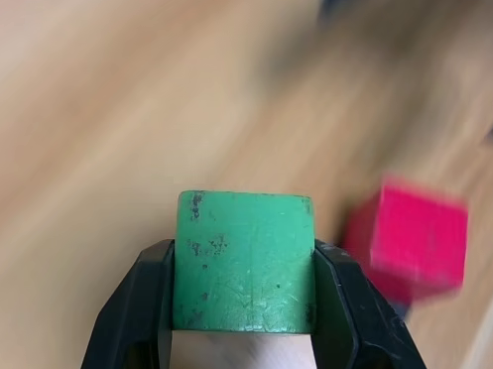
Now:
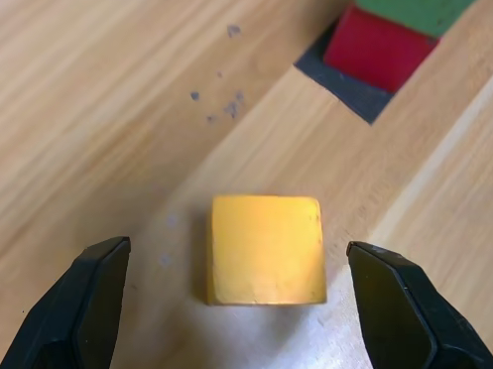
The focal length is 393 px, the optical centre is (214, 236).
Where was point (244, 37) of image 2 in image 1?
hidden
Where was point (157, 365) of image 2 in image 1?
out of view
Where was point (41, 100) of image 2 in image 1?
[45, 360]
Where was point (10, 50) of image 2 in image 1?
[12, 305]
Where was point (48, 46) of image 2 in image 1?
[50, 296]
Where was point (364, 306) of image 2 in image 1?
on the gripper
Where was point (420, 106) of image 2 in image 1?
[430, 323]
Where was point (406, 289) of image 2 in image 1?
on the gripper
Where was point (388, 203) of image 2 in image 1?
out of view
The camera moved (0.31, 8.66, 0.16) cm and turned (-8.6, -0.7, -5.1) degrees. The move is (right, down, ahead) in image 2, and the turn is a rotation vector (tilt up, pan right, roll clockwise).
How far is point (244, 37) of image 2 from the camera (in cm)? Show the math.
In image 1: hidden, so can't triangulate
Estimated depth ≈ 19.6 cm
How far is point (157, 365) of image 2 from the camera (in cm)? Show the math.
In image 1: out of view, so can't triangulate
Estimated depth ≈ 15.8 cm
